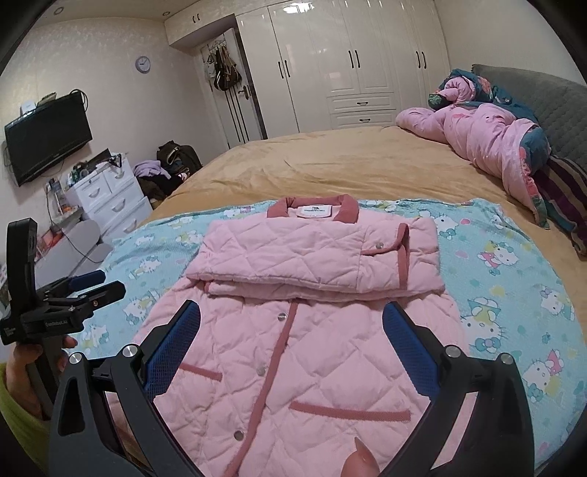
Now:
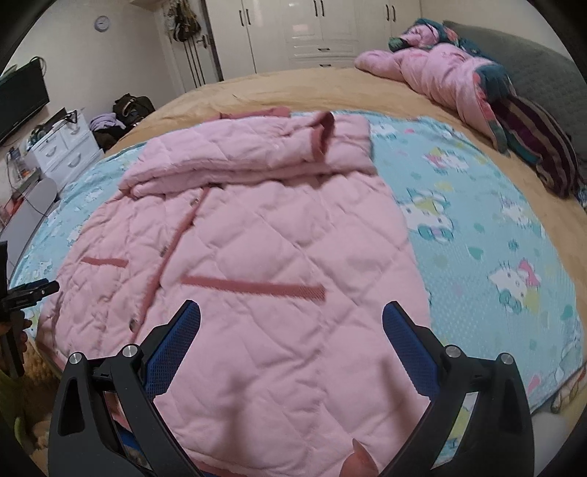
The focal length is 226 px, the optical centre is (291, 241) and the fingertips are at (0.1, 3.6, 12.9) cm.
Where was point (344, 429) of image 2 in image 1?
out of view
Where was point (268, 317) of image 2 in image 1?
[372, 437]
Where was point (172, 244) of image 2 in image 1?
[271, 365]
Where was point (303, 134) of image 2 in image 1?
[389, 259]
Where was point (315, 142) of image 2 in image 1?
[401, 272]
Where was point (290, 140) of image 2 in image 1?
[377, 265]
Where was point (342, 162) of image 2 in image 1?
[421, 287]
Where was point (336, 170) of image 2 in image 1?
[415, 294]
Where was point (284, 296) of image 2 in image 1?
[383, 421]
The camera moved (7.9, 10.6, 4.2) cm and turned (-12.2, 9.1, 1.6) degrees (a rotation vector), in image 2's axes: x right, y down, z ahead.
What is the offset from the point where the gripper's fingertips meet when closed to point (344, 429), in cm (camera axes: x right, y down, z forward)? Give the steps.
In image 1: out of view, so can't triangulate
Depth by eye ≈ 10.5 cm
Right of the camera ≈ 3.4 cm
Down from the camera ≈ 12.2 cm
Offset = (right, down, depth) - fingertips = (3.4, 12.2, 10.5) - (0.1, 3.6, 12.9) = (3.3, 8.6, -2.4) cm
Between the fingers? no
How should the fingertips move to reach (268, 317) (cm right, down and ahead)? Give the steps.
In image 1: (372, 437)
Lens distortion: too large to triangulate
Depth by eye ≈ 16.8 cm
Right of the camera ≈ -1.8 cm
Down from the camera ≈ 5.9 cm
Offset = (right, down, depth) - fingertips = (-1.8, 5.9, 16.8) - (0.1, 3.6, 12.9) = (-1.9, 2.3, 3.9) cm
Between the fingers? no
